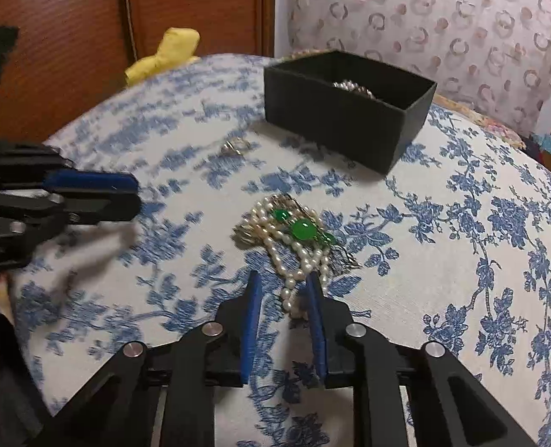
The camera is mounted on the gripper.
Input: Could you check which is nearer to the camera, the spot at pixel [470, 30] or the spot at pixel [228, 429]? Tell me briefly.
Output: Pretty sure it's the spot at pixel [228, 429].
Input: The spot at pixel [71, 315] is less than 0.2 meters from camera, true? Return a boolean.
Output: True
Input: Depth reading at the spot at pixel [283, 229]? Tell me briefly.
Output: Its depth is about 0.148 meters.
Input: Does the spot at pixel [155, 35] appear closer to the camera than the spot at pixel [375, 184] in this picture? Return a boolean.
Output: False
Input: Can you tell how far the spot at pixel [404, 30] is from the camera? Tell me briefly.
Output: It's 1.341 meters away.
